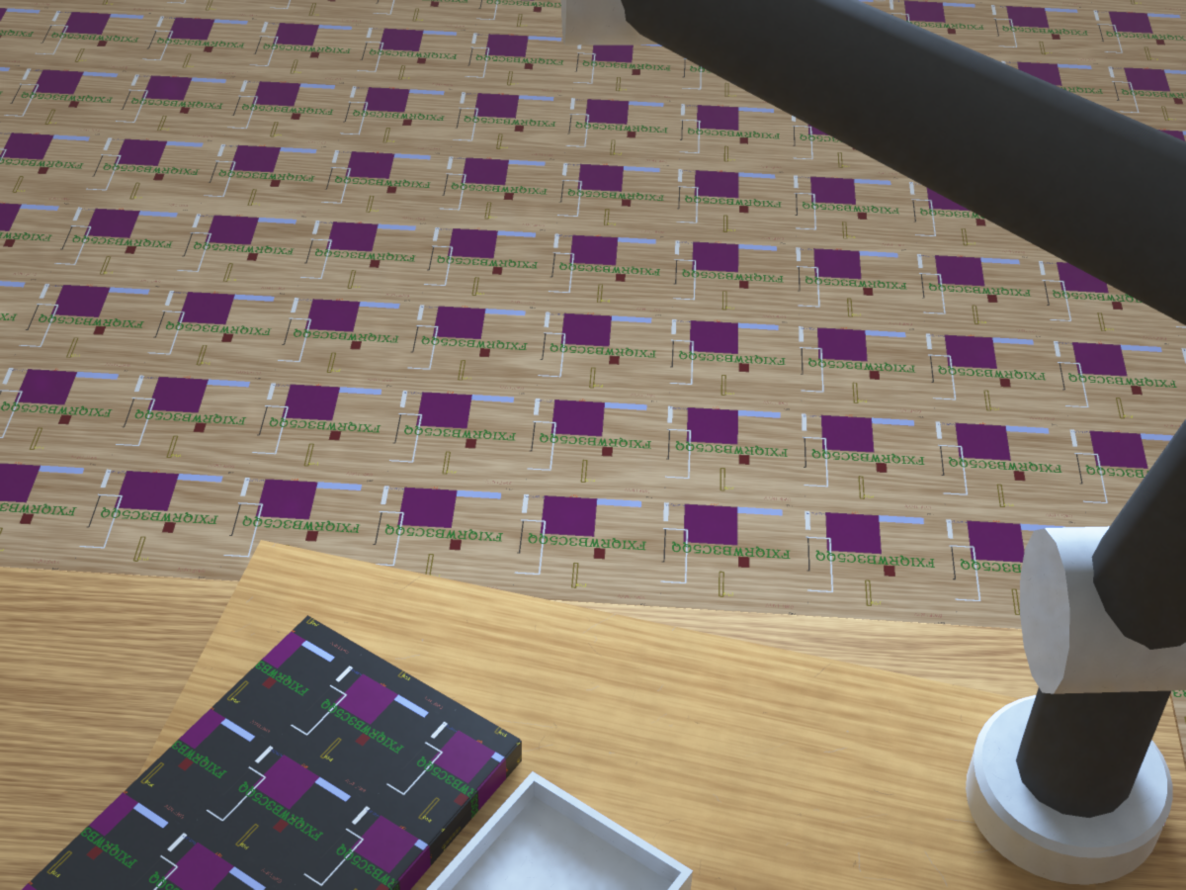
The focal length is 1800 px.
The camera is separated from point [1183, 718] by seven feet.
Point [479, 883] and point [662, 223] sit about six feet from each other.
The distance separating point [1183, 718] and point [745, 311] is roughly three feet.
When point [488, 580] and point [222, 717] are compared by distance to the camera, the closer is point [222, 717].
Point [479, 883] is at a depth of three feet.
